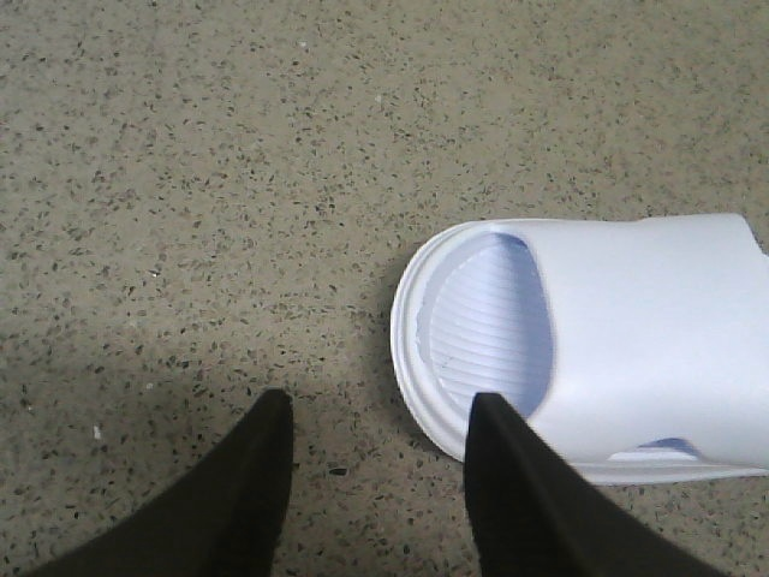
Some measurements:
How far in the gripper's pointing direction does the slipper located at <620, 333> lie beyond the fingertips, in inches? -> approx. 2.7 in
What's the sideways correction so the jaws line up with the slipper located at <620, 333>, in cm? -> 7.5 cm right
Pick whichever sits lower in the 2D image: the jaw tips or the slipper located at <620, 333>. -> the jaw tips
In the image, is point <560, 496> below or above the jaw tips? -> below
